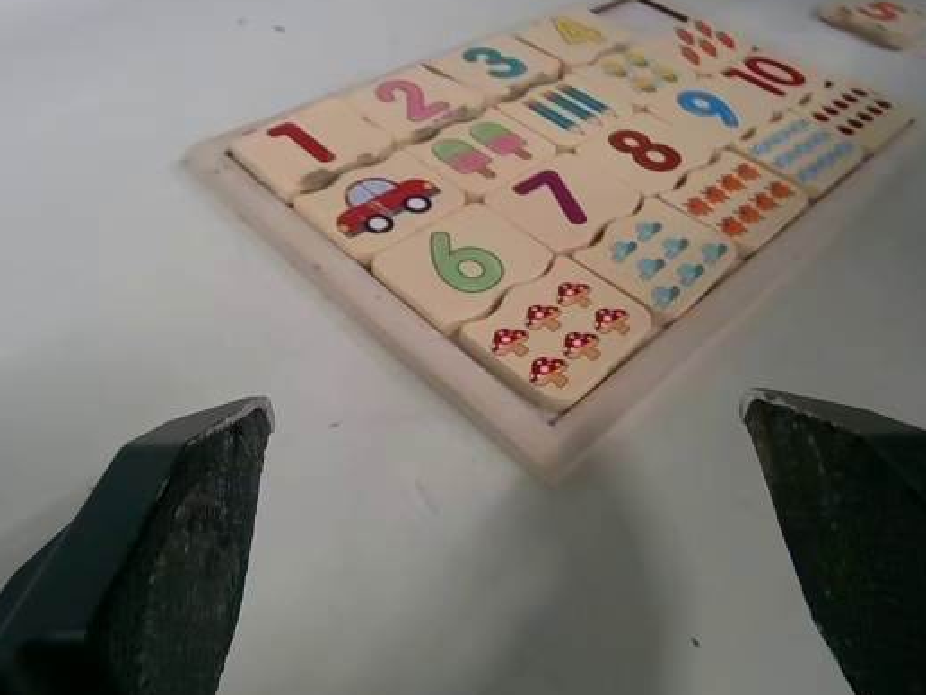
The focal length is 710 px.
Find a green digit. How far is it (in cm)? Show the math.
Pixel: (445, 261)
Opposite edges: (432, 252), (497, 281)
Size in the image = sqrt((497 - 432)**2 + (281 - 252)**2) = 71 px
Real size ~ 1.7 cm
Distance = focal length * real size / size in the image = 710 * 1.7 / 71 = 17.0 cm
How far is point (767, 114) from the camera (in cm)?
22.0
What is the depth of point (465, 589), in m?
0.12
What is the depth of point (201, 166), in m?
0.18
